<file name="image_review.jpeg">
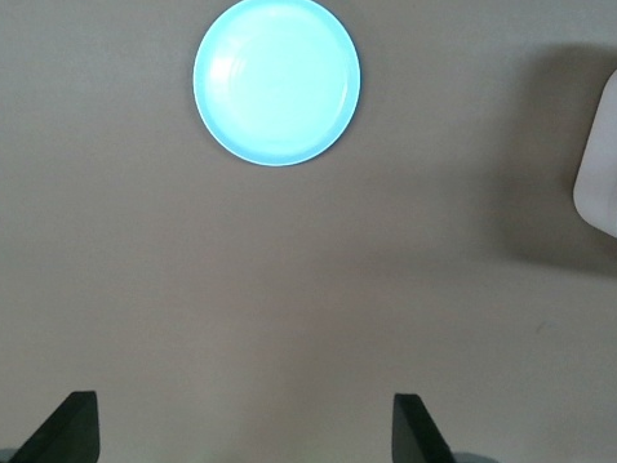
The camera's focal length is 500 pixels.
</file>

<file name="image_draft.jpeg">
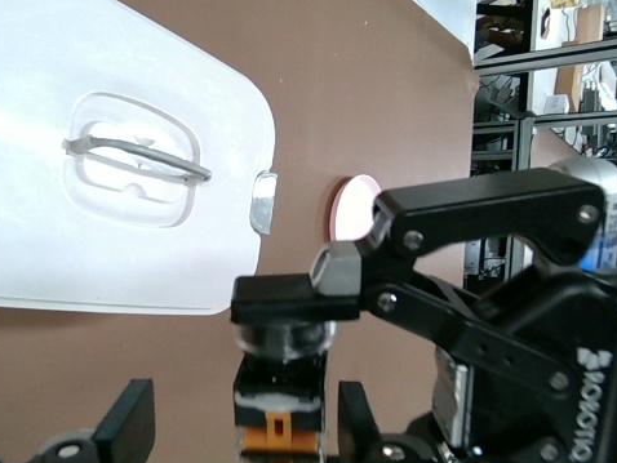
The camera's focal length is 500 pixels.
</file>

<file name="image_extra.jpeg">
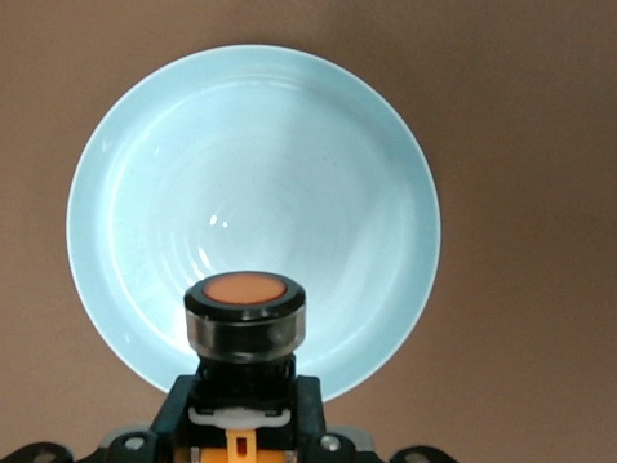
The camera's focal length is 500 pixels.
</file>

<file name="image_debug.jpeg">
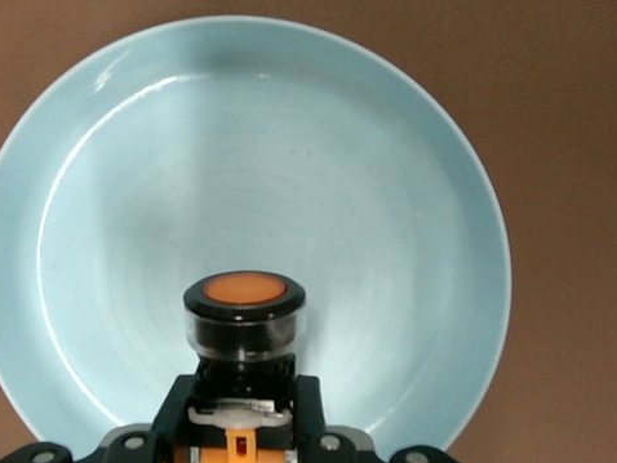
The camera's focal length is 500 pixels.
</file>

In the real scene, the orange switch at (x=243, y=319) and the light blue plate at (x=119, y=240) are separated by 7.3 cm, point to point.
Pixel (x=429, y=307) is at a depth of 18.3 cm.
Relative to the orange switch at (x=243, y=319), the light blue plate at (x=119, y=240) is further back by 4.9 cm.
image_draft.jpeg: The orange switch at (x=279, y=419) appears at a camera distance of 16.0 cm.
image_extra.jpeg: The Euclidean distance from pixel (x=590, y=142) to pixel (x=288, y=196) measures 15.8 cm.
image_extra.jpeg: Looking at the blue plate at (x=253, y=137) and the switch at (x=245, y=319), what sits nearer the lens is the switch.
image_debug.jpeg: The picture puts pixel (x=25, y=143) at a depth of 16.1 cm.
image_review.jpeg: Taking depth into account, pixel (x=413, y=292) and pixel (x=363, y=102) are 23.9 cm apart.
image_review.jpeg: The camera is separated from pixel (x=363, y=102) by 57.3 cm.
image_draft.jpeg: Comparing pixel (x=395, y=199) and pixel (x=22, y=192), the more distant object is pixel (x=22, y=192).
